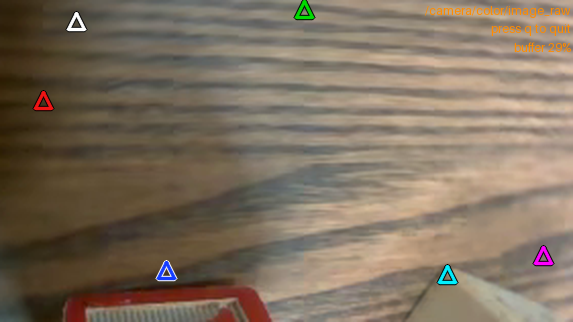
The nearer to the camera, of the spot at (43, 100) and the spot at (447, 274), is the spot at (43, 100).
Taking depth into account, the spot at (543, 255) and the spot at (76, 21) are 10 cm apart.
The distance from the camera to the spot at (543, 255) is 14 cm.
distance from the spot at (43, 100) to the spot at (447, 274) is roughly 8 cm
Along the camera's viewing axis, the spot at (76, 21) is 8 cm out.
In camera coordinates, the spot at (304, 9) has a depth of 9 cm.
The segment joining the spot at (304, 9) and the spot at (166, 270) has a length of 4 cm.
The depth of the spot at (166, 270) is 10 cm.
